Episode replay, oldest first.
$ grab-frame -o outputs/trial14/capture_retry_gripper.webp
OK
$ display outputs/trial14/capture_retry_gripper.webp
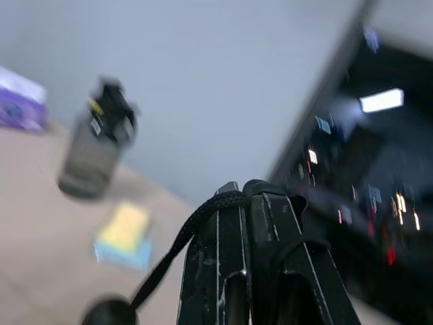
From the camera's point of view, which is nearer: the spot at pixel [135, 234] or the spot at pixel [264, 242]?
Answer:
The spot at pixel [264, 242]
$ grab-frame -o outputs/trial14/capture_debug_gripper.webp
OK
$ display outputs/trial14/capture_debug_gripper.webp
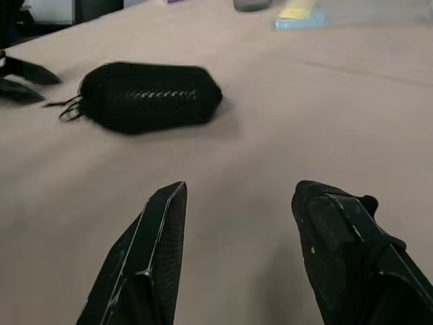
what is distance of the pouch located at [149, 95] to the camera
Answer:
Around 22.5 cm
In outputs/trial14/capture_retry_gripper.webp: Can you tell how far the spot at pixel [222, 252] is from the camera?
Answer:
Around 6.2 cm
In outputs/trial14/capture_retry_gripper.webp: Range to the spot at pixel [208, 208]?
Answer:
Around 7.5 cm
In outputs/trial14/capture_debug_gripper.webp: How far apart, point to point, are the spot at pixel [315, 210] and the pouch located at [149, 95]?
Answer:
Around 18.3 cm
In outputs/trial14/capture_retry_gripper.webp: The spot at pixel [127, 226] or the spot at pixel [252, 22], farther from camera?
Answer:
The spot at pixel [252, 22]
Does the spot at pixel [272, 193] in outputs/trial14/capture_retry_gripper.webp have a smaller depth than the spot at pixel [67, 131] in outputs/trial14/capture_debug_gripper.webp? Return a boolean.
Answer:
True
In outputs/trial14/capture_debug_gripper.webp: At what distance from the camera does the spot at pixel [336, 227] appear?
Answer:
Around 6.7 cm
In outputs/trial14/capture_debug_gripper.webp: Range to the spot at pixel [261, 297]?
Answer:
Around 9.0 cm
